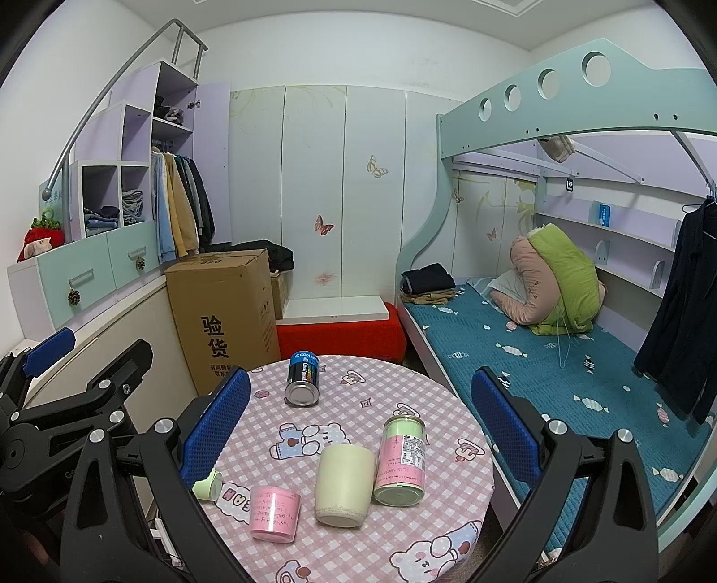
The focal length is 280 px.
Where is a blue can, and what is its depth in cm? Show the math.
Pixel: (304, 379)
Opposite edges: (287, 378), (319, 379)
Span in the image = sqrt((319 - 287)**2 + (379 - 378)**2) = 32 px
Real span ~ 6.1 cm
Distance from the camera = focal length * real span / span in the image = 280 * 6.1 / 32 = 53.4 cm
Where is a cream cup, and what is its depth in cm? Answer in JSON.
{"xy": [344, 485], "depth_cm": 27.9}
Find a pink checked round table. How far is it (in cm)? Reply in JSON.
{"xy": [359, 404], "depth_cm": 51.3}
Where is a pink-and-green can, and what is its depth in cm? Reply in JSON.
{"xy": [401, 460], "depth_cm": 31.1}
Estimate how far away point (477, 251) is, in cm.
189.2
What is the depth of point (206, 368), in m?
1.200
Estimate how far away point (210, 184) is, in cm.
147.3
